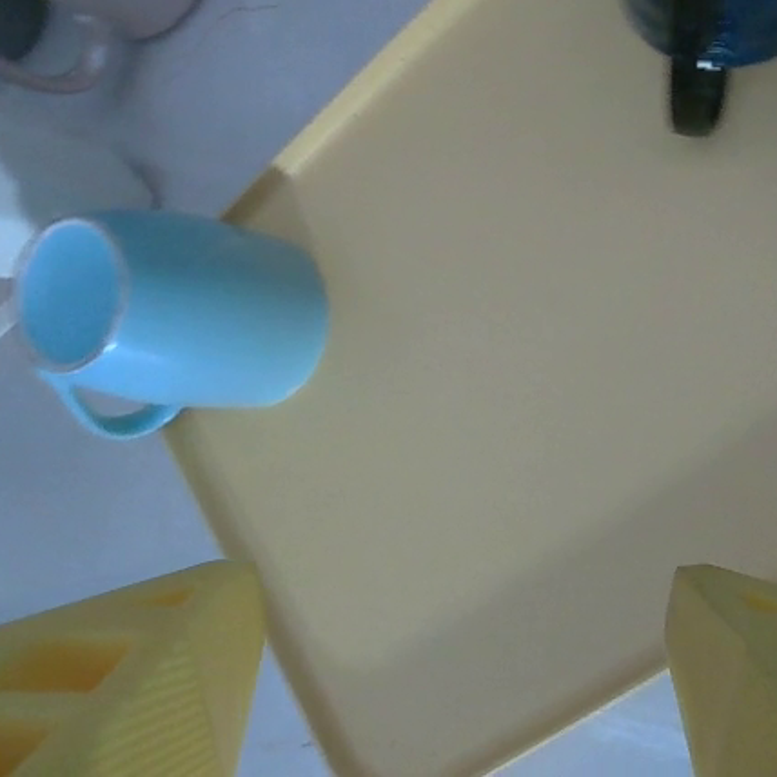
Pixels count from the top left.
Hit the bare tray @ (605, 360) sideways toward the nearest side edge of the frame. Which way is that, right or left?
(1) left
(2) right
2

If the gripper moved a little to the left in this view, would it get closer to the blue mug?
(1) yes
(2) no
1

